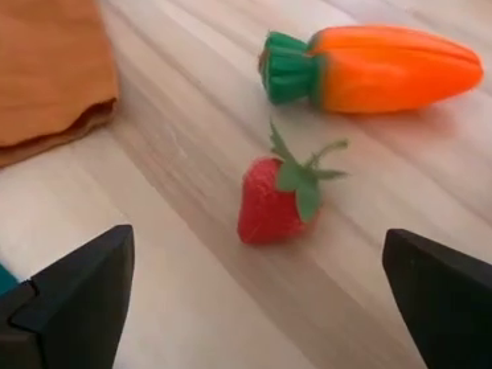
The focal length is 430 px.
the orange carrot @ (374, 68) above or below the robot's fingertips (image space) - Above.
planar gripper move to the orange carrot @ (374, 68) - 2.2 in to the right, 1.3 in up.
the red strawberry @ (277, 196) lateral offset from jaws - 0.5 in to the right.
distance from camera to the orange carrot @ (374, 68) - 6.9 in.
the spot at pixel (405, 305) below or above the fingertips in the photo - Below.
